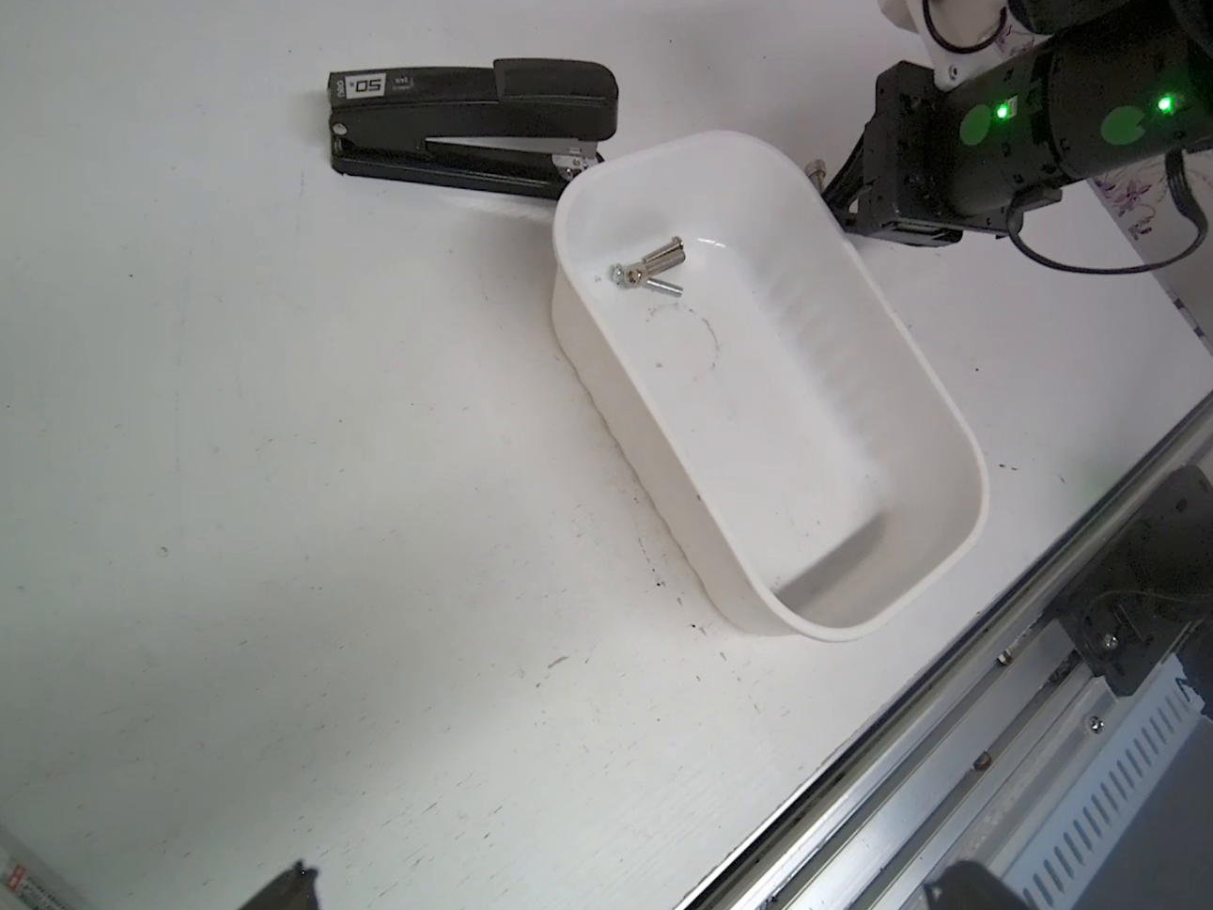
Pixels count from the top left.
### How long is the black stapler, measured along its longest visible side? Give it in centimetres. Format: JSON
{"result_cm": 14.5}

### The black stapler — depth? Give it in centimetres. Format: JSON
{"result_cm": 33.1}

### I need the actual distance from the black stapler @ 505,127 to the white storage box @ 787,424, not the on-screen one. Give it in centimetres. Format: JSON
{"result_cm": 21.5}

